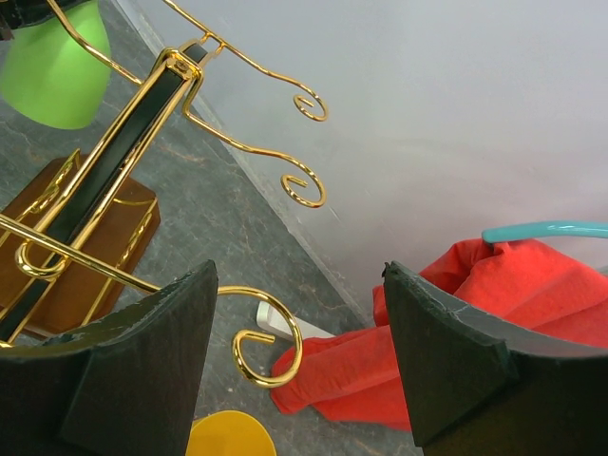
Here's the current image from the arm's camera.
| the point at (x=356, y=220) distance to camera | 57 cm |
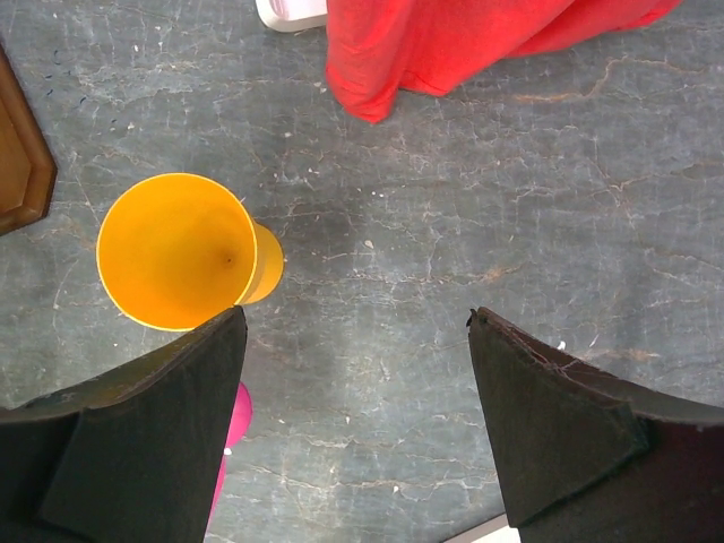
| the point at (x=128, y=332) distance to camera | 39 cm |
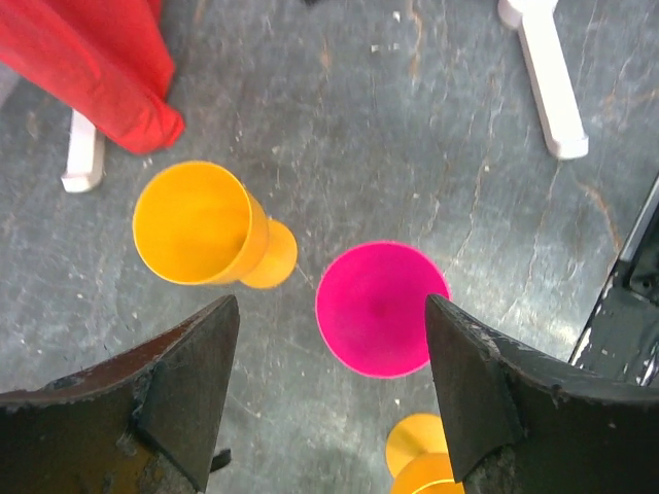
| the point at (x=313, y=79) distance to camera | 45 cm |
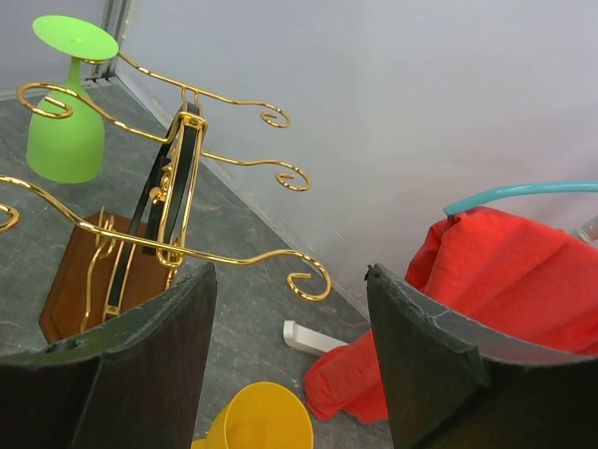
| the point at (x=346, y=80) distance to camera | 58 cm |
